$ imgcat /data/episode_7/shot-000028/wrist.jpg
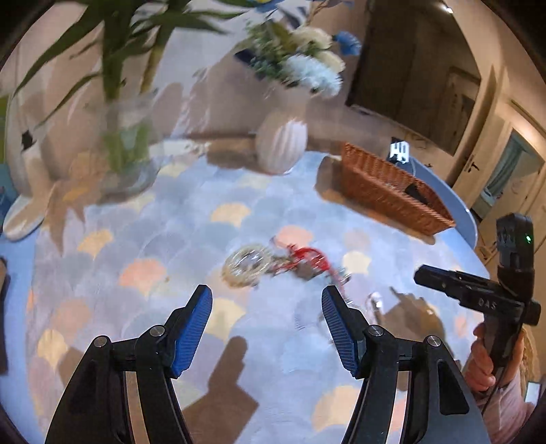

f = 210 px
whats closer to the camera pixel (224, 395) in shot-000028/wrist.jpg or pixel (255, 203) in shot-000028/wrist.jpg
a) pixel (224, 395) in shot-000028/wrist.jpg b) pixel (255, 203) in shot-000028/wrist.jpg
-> a)
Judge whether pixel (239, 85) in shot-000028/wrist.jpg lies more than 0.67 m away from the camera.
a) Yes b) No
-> b)
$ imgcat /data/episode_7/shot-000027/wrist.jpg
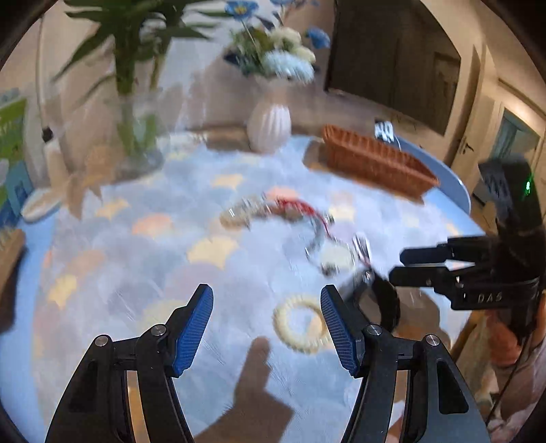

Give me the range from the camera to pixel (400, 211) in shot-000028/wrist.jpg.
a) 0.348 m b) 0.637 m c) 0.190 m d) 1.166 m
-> a)
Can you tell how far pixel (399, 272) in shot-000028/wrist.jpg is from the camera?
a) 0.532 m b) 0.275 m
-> b)
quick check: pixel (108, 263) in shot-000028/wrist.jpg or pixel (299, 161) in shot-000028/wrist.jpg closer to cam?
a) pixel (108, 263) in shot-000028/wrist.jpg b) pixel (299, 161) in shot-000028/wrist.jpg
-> a)
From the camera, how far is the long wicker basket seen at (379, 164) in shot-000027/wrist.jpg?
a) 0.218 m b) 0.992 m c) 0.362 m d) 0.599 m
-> c)
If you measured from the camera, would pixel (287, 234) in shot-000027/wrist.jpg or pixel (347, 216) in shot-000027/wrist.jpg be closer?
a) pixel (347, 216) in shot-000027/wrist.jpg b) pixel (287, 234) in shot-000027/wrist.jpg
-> b)
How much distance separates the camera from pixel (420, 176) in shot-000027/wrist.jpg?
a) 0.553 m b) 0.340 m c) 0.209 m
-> b)
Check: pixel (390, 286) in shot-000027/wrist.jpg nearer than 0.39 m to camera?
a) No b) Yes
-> b)
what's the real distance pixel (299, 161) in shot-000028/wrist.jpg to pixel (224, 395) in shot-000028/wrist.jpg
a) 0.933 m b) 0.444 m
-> b)
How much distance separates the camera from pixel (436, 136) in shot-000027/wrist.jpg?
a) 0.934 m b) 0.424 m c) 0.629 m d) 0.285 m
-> a)
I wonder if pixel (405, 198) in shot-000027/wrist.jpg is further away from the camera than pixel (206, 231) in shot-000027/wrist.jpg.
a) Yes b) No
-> a)
